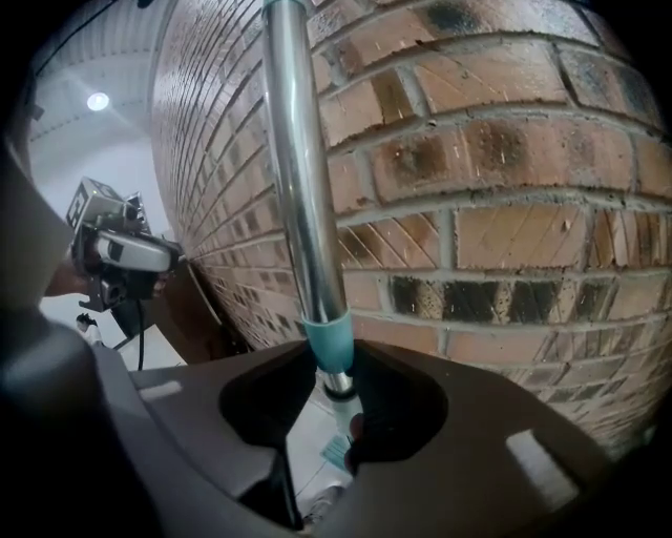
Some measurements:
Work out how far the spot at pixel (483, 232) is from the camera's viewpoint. 92 millimetres.
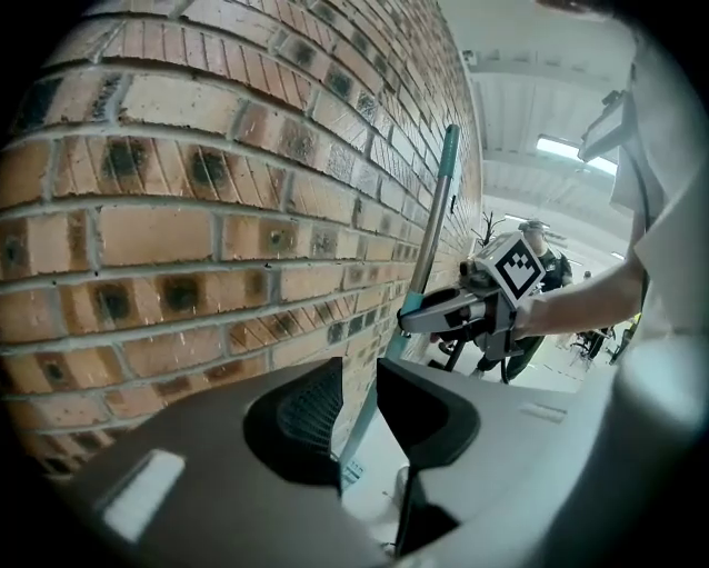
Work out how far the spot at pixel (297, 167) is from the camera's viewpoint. 170 millimetres.
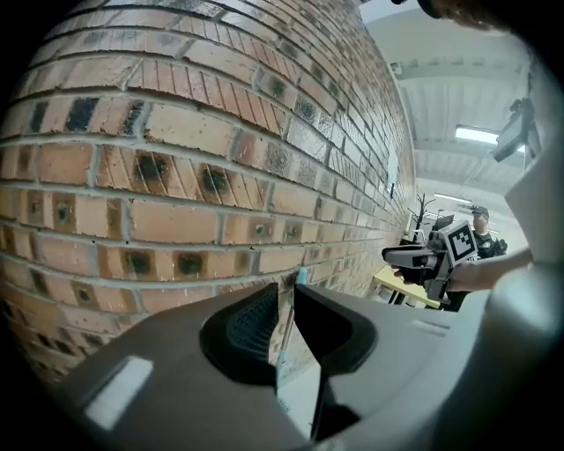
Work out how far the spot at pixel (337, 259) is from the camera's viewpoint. 428 millimetres.
